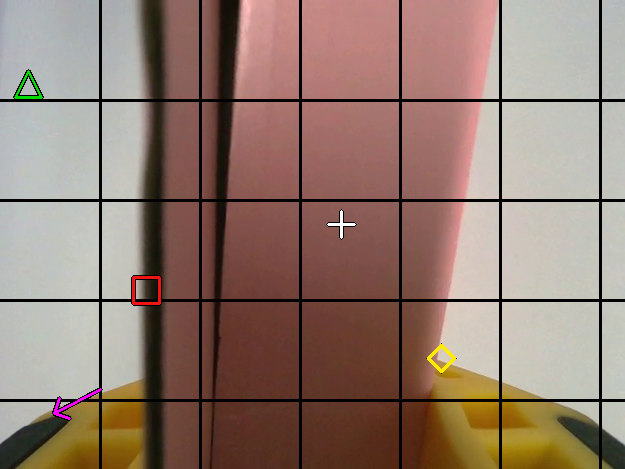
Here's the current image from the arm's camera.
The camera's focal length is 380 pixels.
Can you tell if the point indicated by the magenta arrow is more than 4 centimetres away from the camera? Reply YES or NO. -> YES.
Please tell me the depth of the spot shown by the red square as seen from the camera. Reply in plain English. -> Roughly 31.4 centimetres from the viewpoint.
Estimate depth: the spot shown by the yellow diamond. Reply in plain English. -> 20.8 centimetres.
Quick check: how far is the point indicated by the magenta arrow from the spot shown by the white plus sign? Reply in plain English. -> Around 5.9 centimetres.
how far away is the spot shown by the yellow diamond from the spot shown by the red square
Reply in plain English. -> It comes to 23.3 centimetres.
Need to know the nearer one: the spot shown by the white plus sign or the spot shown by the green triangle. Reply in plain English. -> The spot shown by the white plus sign is nearer the lens.
